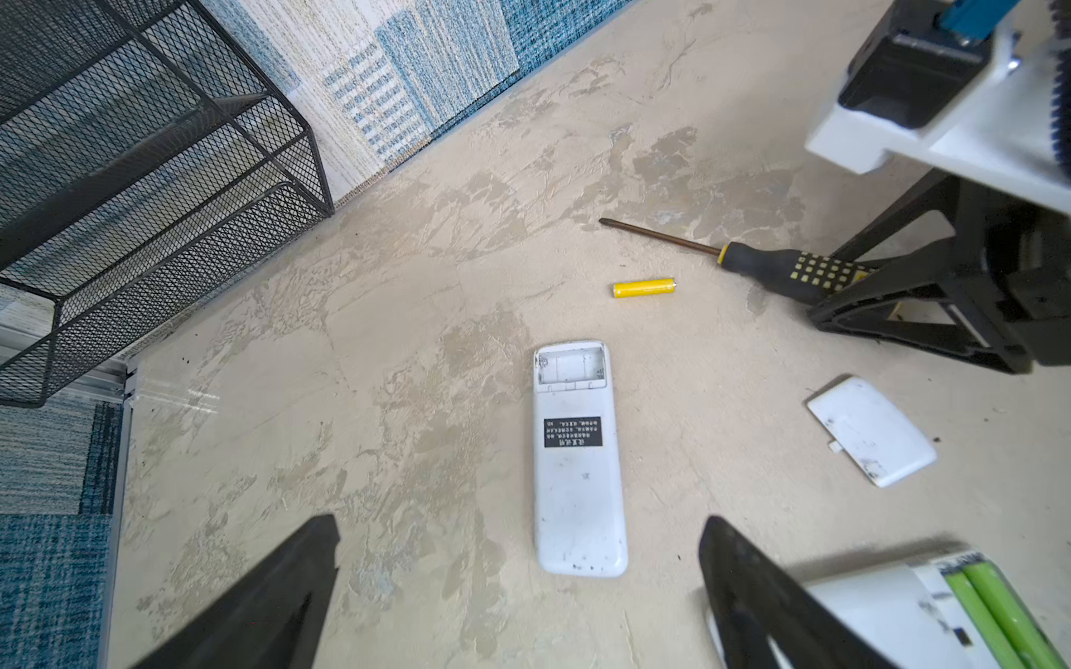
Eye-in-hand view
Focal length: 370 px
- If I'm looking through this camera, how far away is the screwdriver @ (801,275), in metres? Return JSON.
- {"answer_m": 0.227}
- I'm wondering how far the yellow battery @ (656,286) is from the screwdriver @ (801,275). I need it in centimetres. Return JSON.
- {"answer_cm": 8.4}
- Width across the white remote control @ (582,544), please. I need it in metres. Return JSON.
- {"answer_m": 0.052}
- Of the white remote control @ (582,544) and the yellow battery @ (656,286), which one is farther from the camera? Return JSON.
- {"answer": "yellow battery"}
